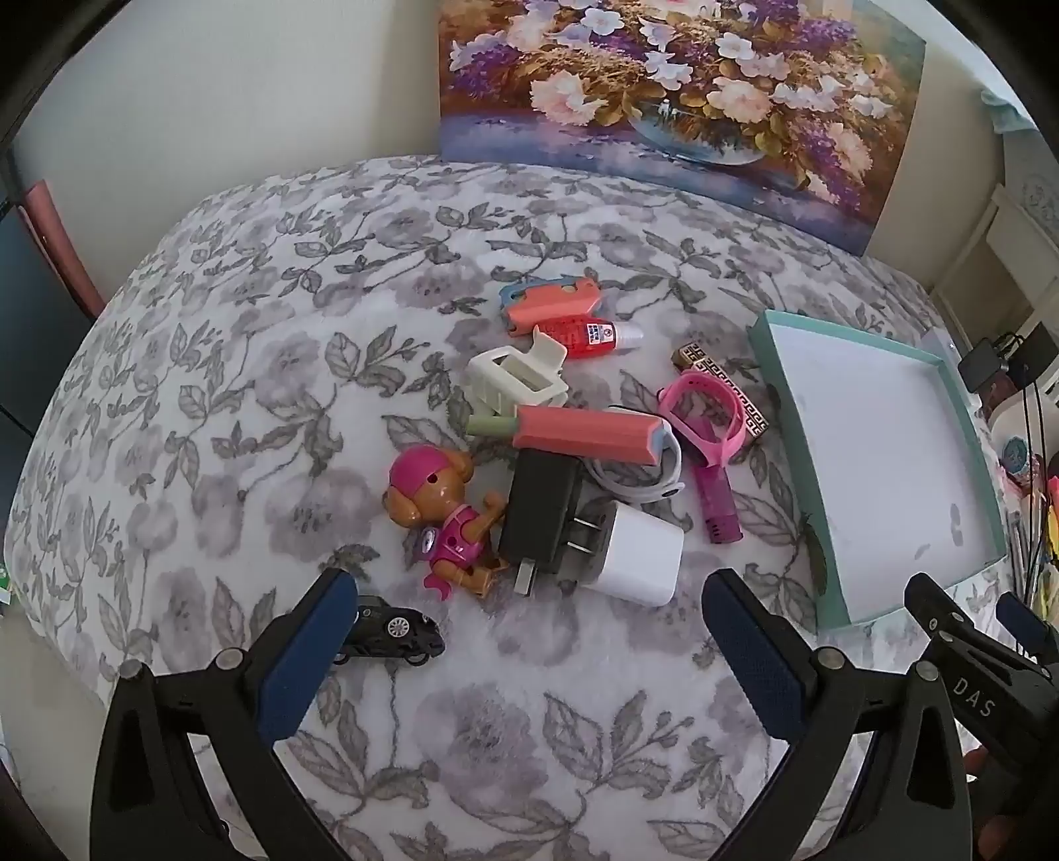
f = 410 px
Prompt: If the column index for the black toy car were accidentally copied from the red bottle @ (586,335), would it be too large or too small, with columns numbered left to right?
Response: too large

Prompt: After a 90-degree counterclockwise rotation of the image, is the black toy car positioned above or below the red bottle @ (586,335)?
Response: below

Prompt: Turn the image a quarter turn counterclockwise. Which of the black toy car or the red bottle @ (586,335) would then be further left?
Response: the red bottle

